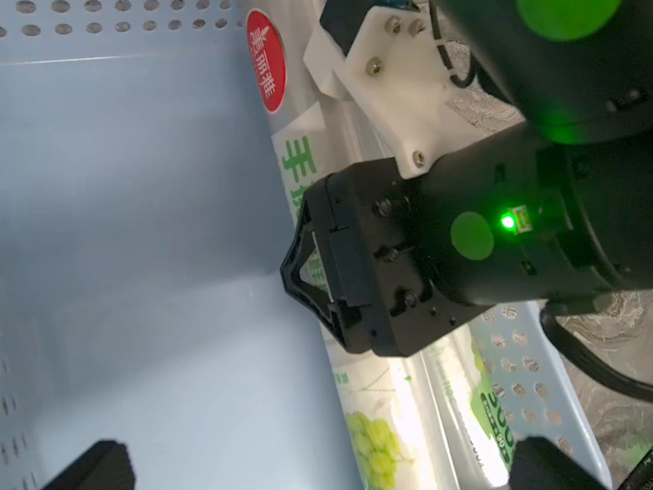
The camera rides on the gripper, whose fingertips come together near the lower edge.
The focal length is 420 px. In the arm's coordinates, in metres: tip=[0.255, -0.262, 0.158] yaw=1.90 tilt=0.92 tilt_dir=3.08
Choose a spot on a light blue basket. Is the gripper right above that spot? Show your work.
Light blue basket: at (76, 150)
Spot straight below the gripper: (198, 431)
Gap right in the picture ≈ -0.078 m
Gap up in the picture ≈ 0.132 m
Picture right, in the arm's axes = (cos(yaw), sin(yaw)) = (cos(1.90), sin(1.90)) = (-0.323, 0.946)
Picture up, in the arm's axes = (-sin(yaw), cos(yaw)) = (-0.946, -0.323)
Move = gap right × picture right + gap up × picture up = -0.078 × (-0.323, 0.946) + 0.132 × (-0.946, -0.323) = (-0.100, -0.116) m
Goal = tip + move = (0.255, -0.262) + (-0.100, -0.116) = (0.155, -0.378) m
Distance to move = √((-0.100)² + (-0.116)²) = 0.153 m
Lined up (within 0.02 m)? 0.153 ≥ 0.02, so no
